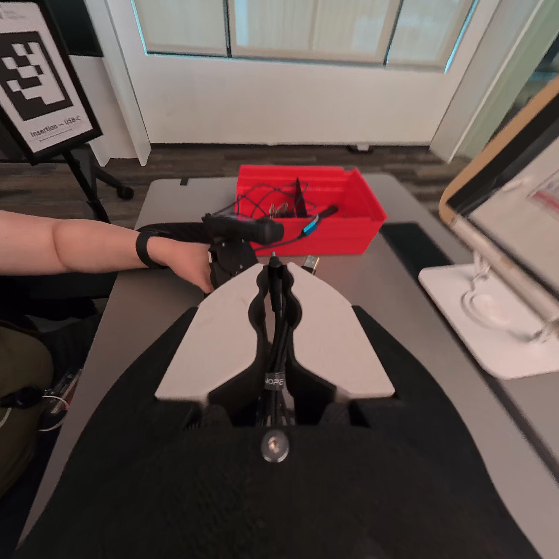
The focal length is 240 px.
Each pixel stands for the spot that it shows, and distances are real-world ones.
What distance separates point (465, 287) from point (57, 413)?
0.761m

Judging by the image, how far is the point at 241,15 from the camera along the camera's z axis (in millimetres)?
2038

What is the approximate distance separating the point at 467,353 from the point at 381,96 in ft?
10.385

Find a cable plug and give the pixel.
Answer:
(275, 273)

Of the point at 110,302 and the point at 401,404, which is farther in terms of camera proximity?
the point at 110,302

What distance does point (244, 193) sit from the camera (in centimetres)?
59.0

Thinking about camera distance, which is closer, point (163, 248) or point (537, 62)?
point (163, 248)

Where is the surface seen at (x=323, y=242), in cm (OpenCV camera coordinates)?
(9.0, -7.6, 48.6)

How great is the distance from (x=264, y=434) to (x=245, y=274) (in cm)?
7.4

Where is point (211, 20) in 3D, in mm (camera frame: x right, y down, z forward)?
(-573, -2195, 2019)

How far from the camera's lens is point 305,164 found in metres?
2.551

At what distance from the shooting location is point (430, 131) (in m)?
2.963

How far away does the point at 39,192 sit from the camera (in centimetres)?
190.0

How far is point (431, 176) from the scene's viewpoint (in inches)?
99.46

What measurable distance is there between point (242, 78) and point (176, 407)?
297.4 cm

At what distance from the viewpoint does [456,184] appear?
1.337 feet

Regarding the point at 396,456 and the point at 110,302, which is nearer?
the point at 396,456

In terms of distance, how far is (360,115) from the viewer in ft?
8.860
